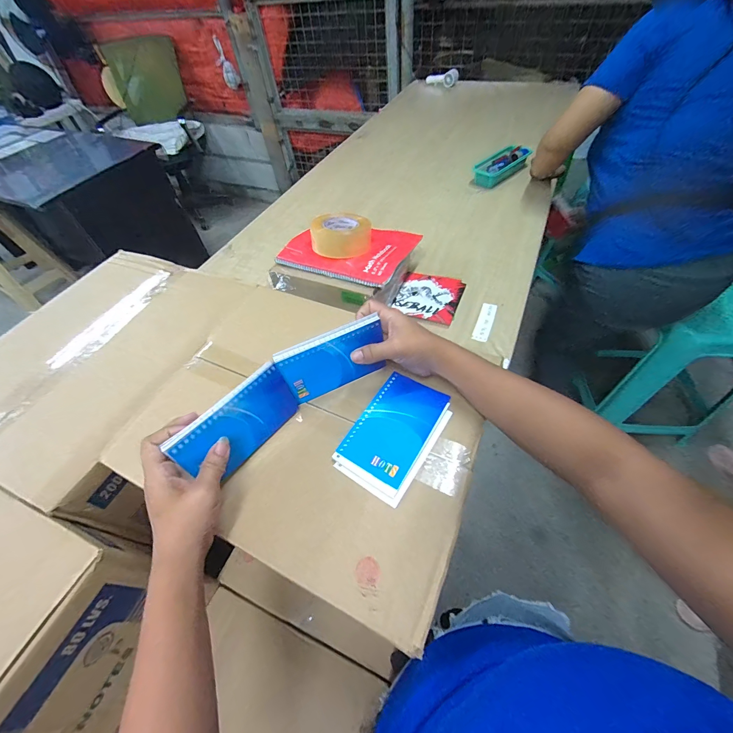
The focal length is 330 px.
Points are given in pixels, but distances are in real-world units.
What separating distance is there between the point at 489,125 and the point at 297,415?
142.8 cm

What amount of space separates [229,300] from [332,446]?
33.4 cm

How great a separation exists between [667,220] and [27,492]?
4.287 ft

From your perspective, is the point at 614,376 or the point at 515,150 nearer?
the point at 515,150

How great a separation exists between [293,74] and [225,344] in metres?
2.53

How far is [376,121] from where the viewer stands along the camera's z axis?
1487 millimetres

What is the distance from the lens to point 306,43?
2.03 metres

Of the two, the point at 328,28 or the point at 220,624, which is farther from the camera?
the point at 328,28

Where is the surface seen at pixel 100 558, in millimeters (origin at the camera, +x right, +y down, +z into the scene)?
(-272, 197, 343)

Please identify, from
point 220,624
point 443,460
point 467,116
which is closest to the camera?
point 443,460

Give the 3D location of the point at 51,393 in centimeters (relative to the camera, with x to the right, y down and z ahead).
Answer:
(-44.7, 3.8, 47.5)

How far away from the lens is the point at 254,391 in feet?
1.17

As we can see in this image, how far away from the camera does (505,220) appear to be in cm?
96.8

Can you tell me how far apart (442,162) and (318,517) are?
50.86 inches

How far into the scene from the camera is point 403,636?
0.936ft

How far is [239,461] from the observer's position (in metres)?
0.37

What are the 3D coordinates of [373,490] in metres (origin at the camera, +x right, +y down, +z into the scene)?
(0.007, 0.131, 0.354)

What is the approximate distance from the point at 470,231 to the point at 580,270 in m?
0.32

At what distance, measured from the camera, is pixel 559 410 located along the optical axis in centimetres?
33.1

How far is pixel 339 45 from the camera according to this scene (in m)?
1.99

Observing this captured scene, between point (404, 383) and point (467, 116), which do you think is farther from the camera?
point (467, 116)

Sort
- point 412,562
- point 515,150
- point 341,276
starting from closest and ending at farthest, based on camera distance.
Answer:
point 412,562 < point 341,276 < point 515,150

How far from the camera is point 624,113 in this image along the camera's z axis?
0.82m
